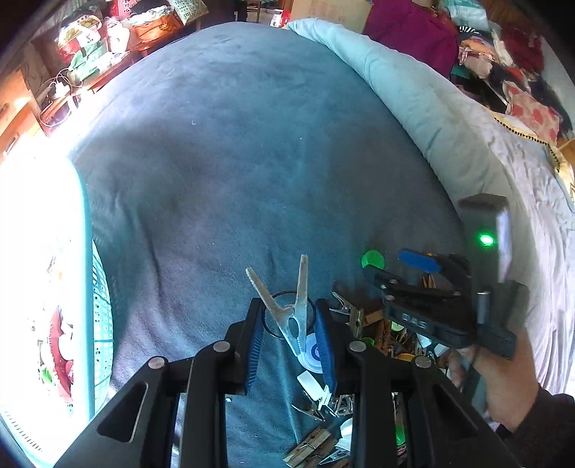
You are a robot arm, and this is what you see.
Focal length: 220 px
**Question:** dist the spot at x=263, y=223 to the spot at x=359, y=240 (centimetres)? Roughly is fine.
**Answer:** Approximately 12 cm.

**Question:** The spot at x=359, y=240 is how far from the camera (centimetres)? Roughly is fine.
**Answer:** About 28 cm from the camera.

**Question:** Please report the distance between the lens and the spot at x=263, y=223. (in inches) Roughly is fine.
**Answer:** It's 10 in away.

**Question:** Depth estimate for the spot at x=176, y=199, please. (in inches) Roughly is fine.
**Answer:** Close to 10 in.

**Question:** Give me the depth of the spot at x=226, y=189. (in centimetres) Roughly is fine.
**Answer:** That's 27 cm.

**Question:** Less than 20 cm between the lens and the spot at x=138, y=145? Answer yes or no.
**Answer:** No.

